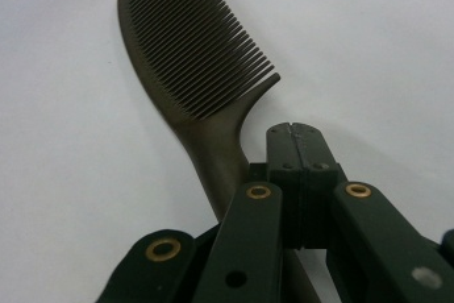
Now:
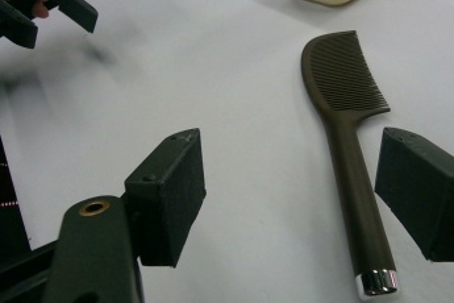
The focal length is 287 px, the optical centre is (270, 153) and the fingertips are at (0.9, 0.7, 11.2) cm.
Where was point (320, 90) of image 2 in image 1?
[167, 90]
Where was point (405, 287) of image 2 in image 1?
out of view
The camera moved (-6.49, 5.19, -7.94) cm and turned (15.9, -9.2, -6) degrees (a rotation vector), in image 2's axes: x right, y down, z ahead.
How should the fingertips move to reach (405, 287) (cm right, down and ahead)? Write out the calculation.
In image 1: out of view, so can't triangulate
Depth ≈ 13.7 cm
Right of the camera = (x - centre x) × depth / focal length = (405 - 270) × 13.7 / 287 = 6.4 cm
Down from the camera = (y - centre y) × depth / focal length = (287 - 153) × 13.7 / 287 = 6.4 cm
Offset = (right, down, depth) - fingertips = (6.4, 6.4, 13.7) - (0.9, 0.7, 11.2) = (5.5, 5.7, 2.5) cm
Would closing now pinch that exact spot? no
